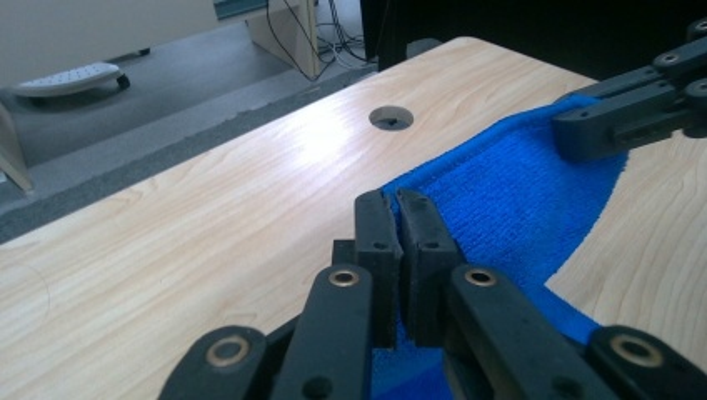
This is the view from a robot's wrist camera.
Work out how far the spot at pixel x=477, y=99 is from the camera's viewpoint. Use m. 0.425
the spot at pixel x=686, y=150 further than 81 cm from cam Nope
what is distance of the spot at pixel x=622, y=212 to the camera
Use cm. 30.0
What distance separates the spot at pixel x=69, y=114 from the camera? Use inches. 58.0
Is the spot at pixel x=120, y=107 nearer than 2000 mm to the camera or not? Yep
